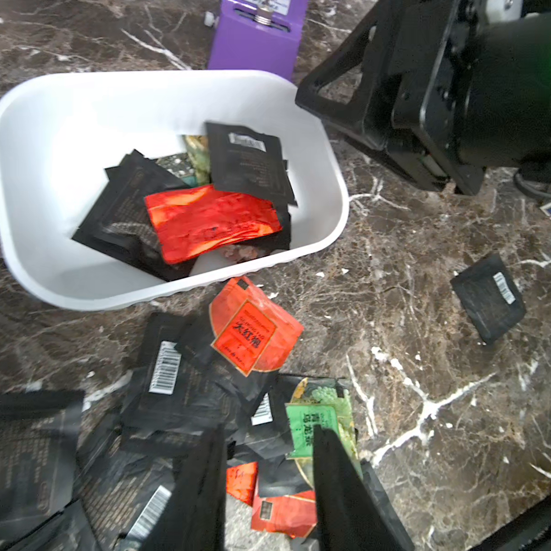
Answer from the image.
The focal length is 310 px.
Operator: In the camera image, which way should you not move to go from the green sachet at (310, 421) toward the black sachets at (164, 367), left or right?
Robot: right
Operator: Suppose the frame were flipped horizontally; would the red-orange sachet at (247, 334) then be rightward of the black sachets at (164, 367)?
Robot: no
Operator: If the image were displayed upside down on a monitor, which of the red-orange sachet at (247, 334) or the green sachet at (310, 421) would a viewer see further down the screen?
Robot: the red-orange sachet
